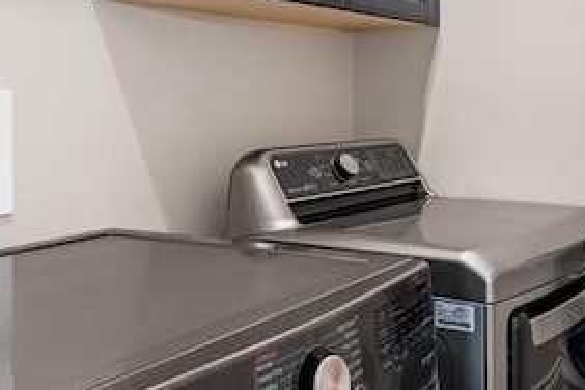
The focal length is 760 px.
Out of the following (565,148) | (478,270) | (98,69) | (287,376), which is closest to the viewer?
(287,376)

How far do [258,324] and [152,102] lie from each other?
829mm

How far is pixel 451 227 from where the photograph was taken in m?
1.39

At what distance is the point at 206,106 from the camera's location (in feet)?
5.17

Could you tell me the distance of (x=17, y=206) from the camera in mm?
1258

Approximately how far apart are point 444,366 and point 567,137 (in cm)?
70

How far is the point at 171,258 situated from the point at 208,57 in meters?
0.61

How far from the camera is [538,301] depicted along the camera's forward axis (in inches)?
48.6

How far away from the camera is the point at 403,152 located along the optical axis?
70.2 inches

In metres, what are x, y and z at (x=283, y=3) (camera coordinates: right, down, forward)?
(-0.02, -0.36, 1.40)

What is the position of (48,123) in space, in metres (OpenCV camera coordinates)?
(-0.39, -0.12, 1.29)

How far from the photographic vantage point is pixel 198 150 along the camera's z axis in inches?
61.9

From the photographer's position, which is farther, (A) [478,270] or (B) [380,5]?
(B) [380,5]

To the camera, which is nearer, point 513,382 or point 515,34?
point 513,382

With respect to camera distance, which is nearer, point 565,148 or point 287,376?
point 287,376

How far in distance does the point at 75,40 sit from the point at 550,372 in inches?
38.2

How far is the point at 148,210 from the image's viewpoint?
1.48 meters

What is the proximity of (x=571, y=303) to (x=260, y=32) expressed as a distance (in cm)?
89

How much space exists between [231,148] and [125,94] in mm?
303

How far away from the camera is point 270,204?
1.43 m

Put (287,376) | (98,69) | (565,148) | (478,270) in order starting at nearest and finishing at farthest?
(287,376)
(478,270)
(98,69)
(565,148)

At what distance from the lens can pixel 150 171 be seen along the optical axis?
1.48 m

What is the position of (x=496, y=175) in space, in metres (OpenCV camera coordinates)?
(0.48, -0.04, 1.73)
